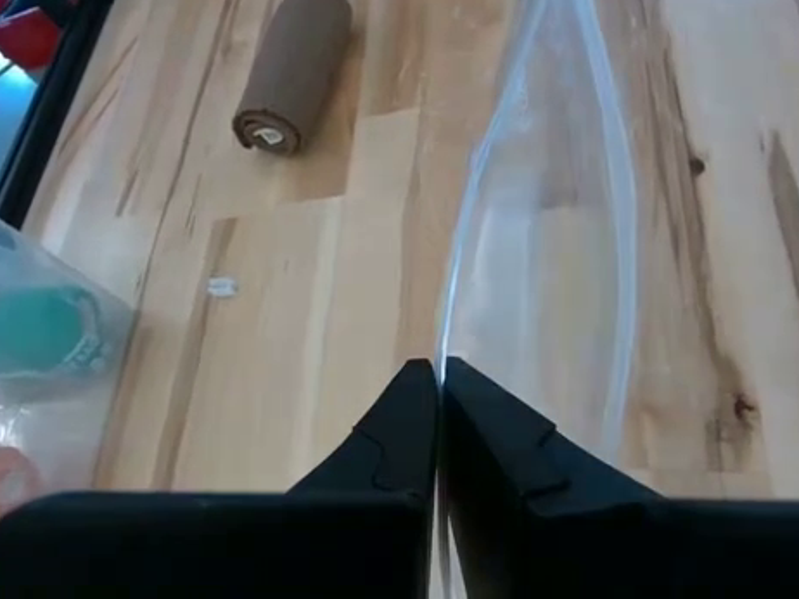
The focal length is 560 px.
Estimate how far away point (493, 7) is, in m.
0.329
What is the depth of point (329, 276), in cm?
29.0
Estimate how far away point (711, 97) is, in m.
0.253
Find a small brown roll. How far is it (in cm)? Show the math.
Pixel: (305, 42)
Endpoints: (258, 54), (333, 82)
Apparent size = sqrt((333 - 258)**2 + (82 - 54)**2) = 80 px
Real size ~ 4.6 cm
Depth = focal length * real size / apparent size = 560 * 4.6 / 80 = 32.2 cm
